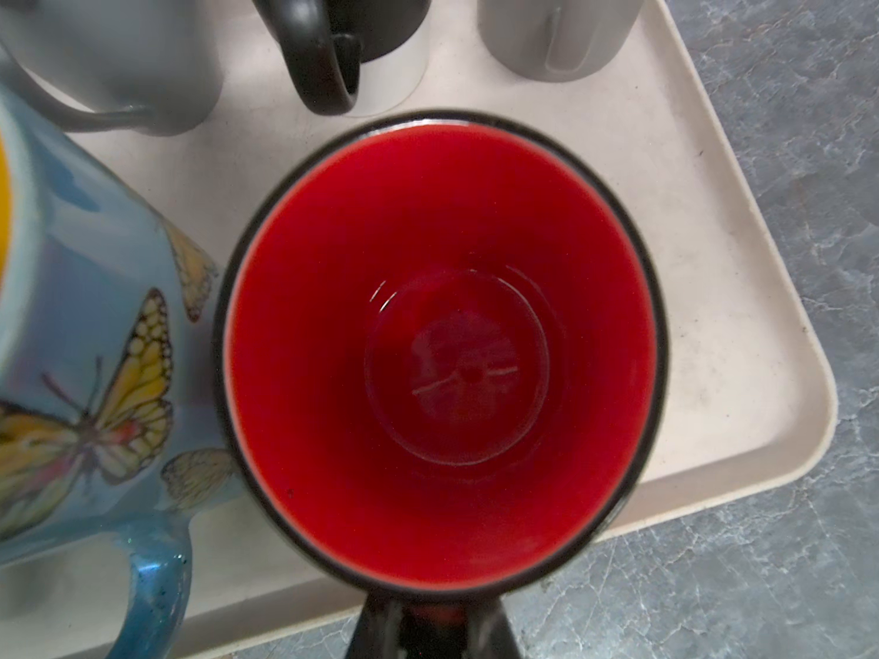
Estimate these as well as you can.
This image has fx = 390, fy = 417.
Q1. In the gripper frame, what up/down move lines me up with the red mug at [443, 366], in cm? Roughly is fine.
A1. 2 cm up

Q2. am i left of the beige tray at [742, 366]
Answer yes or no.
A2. yes

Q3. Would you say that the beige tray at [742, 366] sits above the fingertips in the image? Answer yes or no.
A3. yes

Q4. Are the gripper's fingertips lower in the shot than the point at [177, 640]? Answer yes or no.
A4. no

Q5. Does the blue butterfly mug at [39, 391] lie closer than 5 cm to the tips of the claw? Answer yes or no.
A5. no

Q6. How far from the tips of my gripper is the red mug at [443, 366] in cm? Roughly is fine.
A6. around 6 cm

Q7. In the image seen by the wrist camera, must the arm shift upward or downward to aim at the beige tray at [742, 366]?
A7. up

